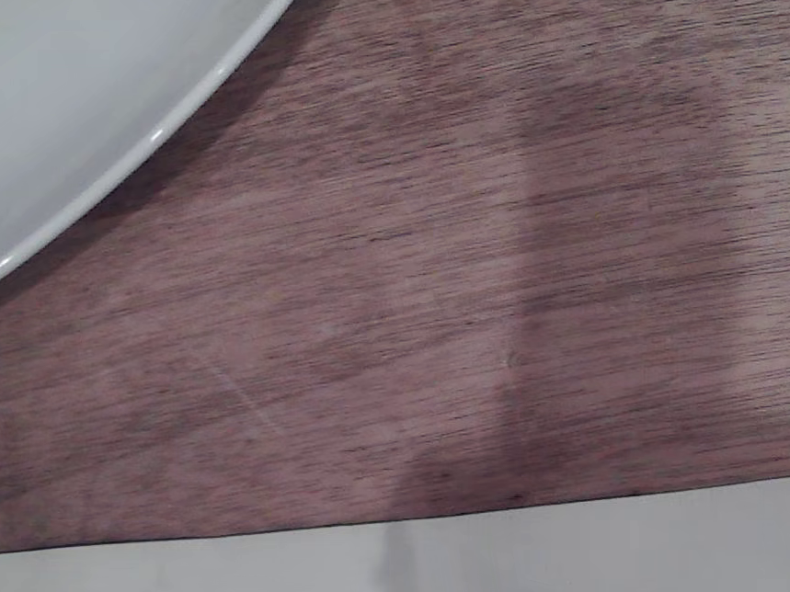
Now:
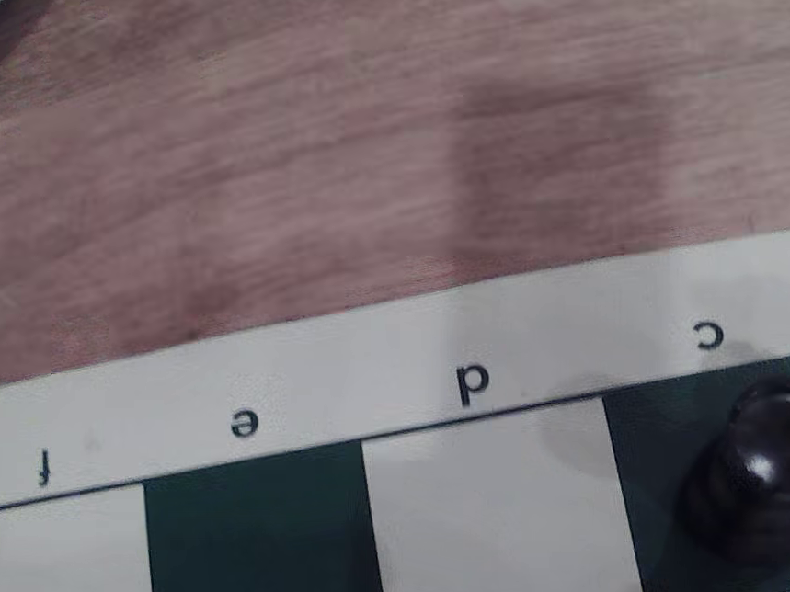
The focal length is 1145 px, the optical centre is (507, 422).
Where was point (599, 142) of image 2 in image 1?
out of view
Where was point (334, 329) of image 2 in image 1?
[684, 508]
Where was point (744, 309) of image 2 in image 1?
out of view
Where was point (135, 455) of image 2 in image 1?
out of view
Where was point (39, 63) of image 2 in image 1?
[291, 127]
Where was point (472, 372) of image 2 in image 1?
out of view
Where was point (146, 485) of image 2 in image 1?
out of view
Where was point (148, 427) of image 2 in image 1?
out of view
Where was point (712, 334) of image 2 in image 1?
out of view
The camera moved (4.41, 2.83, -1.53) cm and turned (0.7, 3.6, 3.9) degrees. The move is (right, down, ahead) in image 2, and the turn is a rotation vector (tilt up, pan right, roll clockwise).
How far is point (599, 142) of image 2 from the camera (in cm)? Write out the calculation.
In image 1: out of view, so can't triangulate
Depth by eye ≈ 19.0 cm
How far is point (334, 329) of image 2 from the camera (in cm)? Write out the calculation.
In image 1: (684, 508)
Lens distortion: small
Without the rotation = (684, 508) rotated by (-0.7, -3.6, -3.9) degrees = (617, 512)
Parallax in x = 617 - 334 = 283 px
Pixels from centre = 617 - 507 = 110 px
Depth = (focal length × move right - pixels from centre × move ahead) / parallax = (1145 × 4.41 - 110 × (-1.53)) / 283 = (5049.45 - (-168.3)) / 283 = 5217.75 / 283 = 18.4 cm
